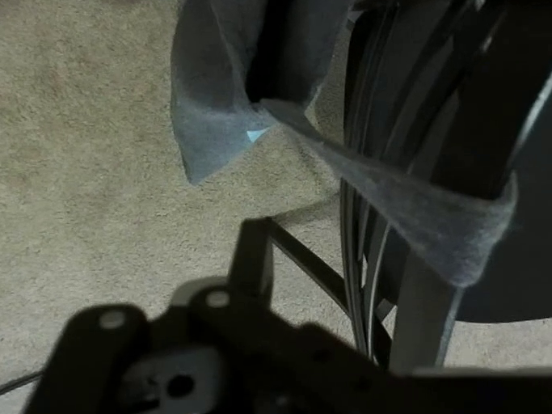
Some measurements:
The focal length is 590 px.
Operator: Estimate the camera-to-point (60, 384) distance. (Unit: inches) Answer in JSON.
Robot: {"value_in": 3.8}
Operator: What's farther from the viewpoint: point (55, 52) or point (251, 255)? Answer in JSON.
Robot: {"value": "point (55, 52)"}
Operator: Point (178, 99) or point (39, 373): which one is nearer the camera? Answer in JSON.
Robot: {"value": "point (178, 99)"}
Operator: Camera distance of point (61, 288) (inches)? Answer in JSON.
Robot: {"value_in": 40.9}
